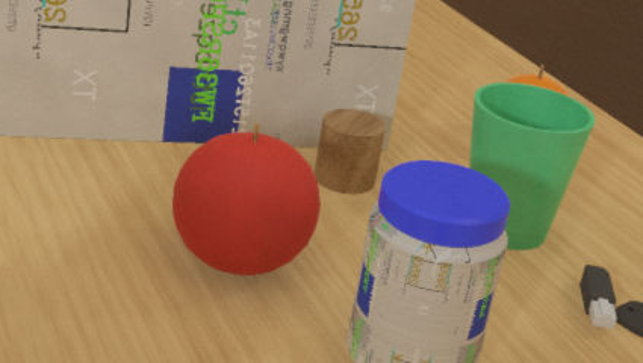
what depth is the cup @ column 528, row 152 at
[inches] Roughly is fine. Digits only.
25
what depth is the cylinder @ column 348, row 150 at
[inches] Roughly is fine. Digits only.
27
what depth is the plug @ column 598, row 295 at
[inches] Roughly is fine. Digits only.
24
what depth is pixel column 344, row 280 at
[inches] Roughly is fine. Digits only.
24
what depth is pixel column 501, row 200 at
[inches] Roughly is fine. Digits only.
20
what depth is pixel column 31, row 12 at
[inches] Roughly is fine. Digits only.
27
Please give distance of pixel column 31, row 12 from pixel column 501, row 200. [inches] Roughly is fine. Digits only.
13
How far does pixel column 524, row 150 lie from the point of view of this shot (inches)? Roughly is fine. Digits only.
25
